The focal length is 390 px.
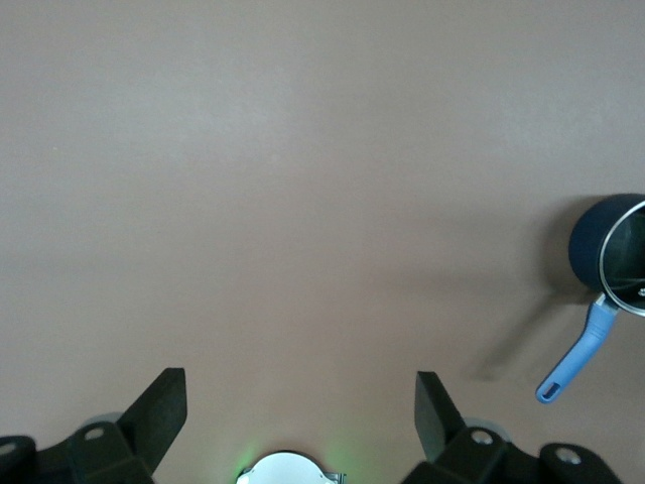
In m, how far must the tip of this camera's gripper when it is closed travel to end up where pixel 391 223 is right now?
0.476

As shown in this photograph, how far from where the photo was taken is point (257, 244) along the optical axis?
63.1 centimetres

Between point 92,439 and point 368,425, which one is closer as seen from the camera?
point 92,439

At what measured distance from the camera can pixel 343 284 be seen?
0.639m

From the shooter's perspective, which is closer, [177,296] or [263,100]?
[263,100]

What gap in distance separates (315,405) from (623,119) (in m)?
0.663

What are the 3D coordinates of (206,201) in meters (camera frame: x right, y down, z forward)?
(-0.190, -0.072, 0.620)

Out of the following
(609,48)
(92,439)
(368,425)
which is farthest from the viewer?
(368,425)

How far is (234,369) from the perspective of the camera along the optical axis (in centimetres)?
67.9

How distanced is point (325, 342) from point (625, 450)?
1.831 feet

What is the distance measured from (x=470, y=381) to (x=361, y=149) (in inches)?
16.94

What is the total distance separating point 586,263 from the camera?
0.566 metres

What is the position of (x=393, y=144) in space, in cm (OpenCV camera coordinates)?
(10.3, -15.4, 59.1)

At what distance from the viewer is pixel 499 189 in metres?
0.598

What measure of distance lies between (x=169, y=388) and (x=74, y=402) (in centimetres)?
73.8

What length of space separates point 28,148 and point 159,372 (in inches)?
16.68

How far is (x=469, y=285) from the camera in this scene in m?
0.631

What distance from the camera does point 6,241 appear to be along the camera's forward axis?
64.7 centimetres

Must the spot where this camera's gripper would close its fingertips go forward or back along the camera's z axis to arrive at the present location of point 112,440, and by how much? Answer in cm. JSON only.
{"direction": "back", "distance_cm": 6.1}

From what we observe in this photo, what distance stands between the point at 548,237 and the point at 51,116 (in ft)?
2.621

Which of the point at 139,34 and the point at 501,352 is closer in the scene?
the point at 139,34

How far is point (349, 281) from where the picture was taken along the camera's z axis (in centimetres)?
63.8

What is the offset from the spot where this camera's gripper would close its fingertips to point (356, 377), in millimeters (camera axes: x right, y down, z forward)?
(63, 164, 508)

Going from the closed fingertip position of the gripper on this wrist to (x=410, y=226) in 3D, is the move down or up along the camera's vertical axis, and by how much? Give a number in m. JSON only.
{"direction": "up", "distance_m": 0.094}

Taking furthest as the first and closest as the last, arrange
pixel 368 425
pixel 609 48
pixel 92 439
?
1. pixel 368 425
2. pixel 609 48
3. pixel 92 439

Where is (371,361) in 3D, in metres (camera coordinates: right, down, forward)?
(0.078, 0.196, 0.664)

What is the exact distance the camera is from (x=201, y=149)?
1.980ft
